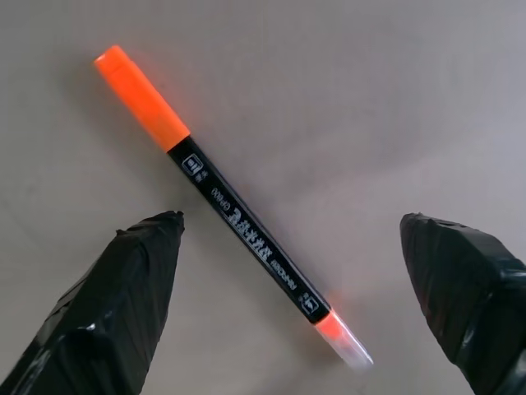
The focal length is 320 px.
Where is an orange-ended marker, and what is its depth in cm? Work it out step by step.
Pixel: (231, 214)
Endpoints: (103, 52), (365, 365)
Size in pixels = √((365 - 103)² + (365 - 52)²) = 408 px
Physical size ≈ 14.9 cm
Distance = focal length × physical size / size in pixels = 320 × 14.9 / 408 = 11.7 cm
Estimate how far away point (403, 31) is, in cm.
11.0
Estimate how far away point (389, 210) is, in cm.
12.5
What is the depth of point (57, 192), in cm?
10.3
